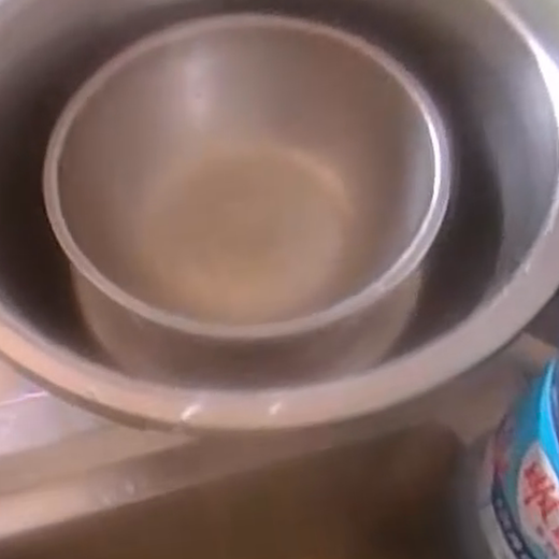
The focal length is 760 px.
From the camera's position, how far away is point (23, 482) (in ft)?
1.38

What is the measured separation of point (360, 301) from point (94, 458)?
17.5 cm

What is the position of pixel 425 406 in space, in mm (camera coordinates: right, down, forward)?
(80, 72, 444)

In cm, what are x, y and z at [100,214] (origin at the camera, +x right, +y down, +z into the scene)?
(-11.3, -4.1, 47.3)

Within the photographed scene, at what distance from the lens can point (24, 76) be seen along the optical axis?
1.517 feet

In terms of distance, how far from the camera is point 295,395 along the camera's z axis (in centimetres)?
30.6

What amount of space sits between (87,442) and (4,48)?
23.7 cm

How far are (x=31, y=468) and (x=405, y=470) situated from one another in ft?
1.01

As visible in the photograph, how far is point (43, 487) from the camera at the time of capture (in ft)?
1.38

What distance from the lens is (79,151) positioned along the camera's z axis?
1.516ft

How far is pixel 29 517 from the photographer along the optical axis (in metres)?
0.41

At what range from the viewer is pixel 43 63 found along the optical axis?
477 millimetres

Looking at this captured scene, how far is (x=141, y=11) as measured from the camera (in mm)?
504

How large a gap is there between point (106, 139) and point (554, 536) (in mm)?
324

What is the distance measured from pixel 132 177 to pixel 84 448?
0.17m

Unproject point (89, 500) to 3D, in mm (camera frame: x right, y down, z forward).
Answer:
(-107, 125, 421)

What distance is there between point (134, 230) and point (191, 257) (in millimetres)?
40

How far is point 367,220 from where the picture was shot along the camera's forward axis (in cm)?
50.4
